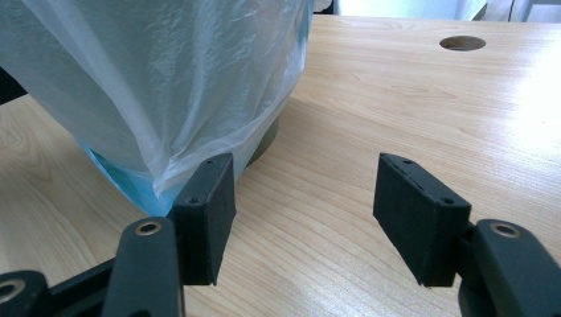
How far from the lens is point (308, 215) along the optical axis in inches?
7.64

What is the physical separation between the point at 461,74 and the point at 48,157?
44.9 centimetres

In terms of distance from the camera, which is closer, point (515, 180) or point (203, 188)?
point (203, 188)

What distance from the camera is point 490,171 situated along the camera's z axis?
0.198 m

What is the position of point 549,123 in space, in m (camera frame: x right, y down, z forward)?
(0.212, -0.028, 0.223)

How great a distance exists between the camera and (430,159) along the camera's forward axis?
0.215 meters

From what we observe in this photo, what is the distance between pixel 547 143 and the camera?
208 mm

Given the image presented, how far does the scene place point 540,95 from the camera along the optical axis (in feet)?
0.826

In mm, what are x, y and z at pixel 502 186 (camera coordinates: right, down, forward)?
(146, 18, 187)

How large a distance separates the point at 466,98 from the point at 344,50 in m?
0.178

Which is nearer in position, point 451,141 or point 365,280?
point 365,280

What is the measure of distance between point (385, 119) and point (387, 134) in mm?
22

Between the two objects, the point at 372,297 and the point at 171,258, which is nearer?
the point at 171,258

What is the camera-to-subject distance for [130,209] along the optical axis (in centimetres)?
22.6

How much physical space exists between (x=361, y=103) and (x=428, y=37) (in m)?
0.186

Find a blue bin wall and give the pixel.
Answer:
[126,181]

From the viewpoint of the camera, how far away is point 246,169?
23.9cm

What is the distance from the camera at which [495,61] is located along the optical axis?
308 millimetres
